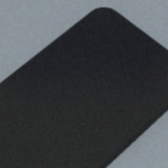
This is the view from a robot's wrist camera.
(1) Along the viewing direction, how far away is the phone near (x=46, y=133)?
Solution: 19.0 cm
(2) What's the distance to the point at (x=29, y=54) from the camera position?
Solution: 22.5 cm
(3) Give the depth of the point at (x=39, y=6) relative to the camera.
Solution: 24.3 cm
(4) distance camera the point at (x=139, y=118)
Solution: 19.5 cm
